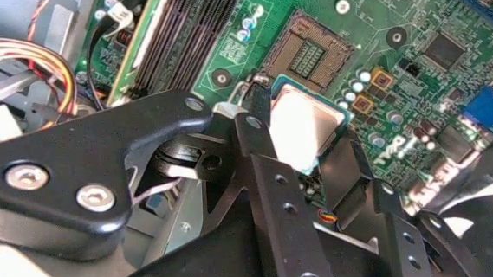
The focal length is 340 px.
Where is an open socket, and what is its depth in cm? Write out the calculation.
Position in the image: (308, 50)
Edge pixels: (278, 39), (336, 75)
Apparent size = sqrt((336 - 278)**2 + (75 - 39)**2) = 68 px
True size ~ 4.1 cm
Depth = focal length * true size / apparent size = 340 * 4.1 / 68 = 20.5 cm
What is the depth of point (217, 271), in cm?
6.4
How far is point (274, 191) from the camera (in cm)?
8.2
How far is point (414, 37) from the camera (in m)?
0.199
